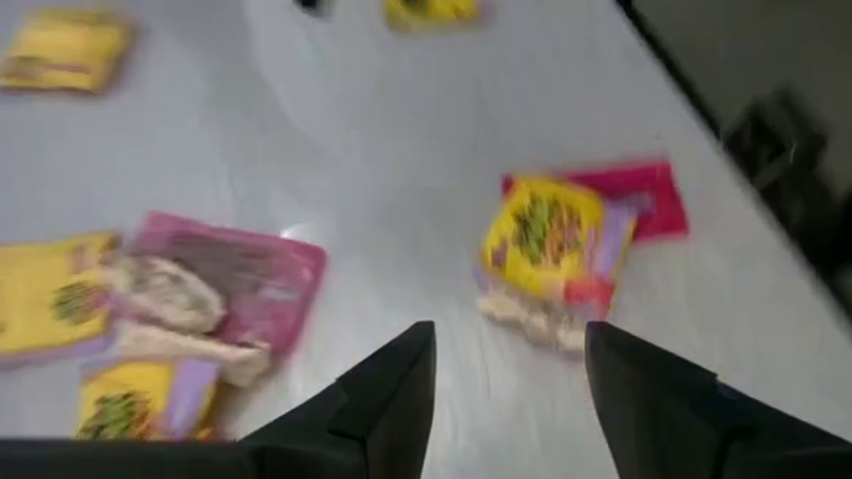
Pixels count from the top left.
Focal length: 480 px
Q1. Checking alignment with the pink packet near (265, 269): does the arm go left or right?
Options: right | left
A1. left

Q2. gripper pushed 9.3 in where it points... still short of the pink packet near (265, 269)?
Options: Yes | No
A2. No

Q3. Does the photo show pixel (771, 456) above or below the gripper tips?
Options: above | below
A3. below

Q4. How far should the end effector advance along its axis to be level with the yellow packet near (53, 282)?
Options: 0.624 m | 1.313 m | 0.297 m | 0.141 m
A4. 0.141 m

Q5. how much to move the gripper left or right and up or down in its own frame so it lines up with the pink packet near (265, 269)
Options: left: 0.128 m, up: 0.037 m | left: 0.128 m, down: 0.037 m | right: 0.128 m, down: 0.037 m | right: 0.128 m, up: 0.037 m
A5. left: 0.128 m, down: 0.037 m

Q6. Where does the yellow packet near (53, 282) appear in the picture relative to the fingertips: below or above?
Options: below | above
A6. above

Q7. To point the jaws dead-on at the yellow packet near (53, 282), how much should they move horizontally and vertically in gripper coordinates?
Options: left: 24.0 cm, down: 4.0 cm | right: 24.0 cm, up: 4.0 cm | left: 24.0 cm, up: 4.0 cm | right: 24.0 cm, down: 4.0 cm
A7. left: 24.0 cm, down: 4.0 cm

